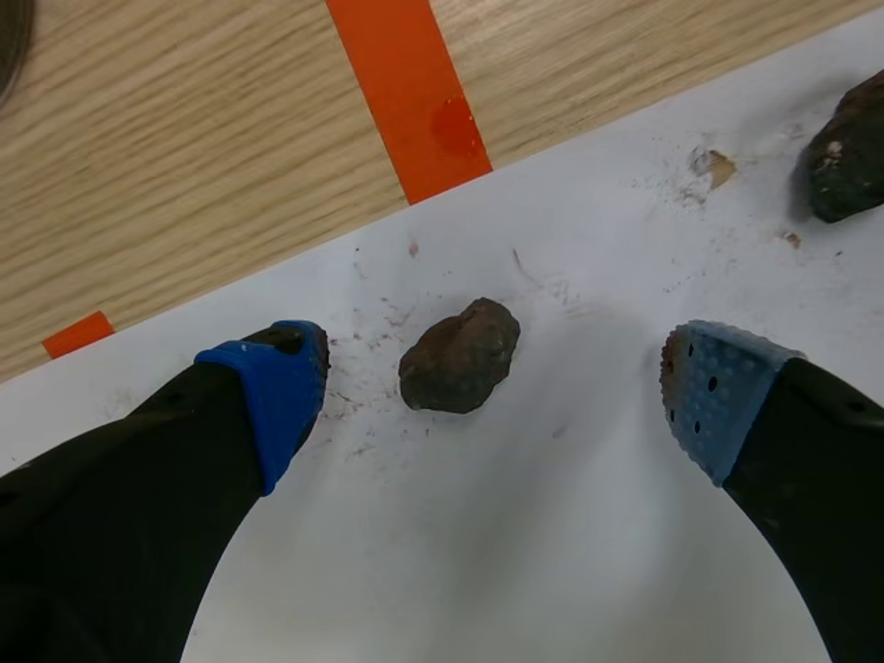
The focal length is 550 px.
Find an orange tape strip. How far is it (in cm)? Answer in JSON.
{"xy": [408, 90], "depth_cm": 11.7}
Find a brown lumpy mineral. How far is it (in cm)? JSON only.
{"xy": [459, 357], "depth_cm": 11.0}
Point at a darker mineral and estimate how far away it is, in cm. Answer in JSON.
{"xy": [846, 131], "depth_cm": 10.1}
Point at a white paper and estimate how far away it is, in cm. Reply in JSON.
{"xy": [553, 554], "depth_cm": 14.2}
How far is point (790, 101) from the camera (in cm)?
11.1
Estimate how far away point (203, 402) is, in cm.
8.6
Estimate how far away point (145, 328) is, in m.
0.136
